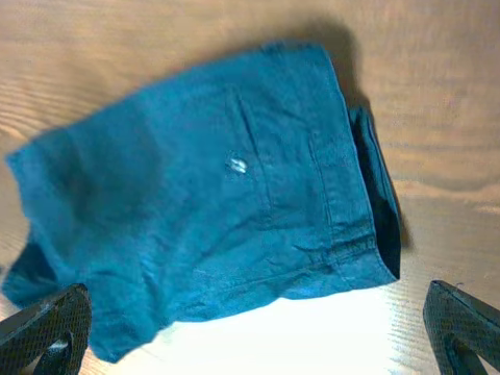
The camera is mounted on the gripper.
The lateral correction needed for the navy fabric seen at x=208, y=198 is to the left.
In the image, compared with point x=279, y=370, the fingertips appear higher.
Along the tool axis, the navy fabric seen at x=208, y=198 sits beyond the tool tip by 25 centimeters.
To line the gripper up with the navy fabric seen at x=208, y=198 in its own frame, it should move 5 centimeters to the left and 9 centimeters down.
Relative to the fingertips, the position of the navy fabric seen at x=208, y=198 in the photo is higher.
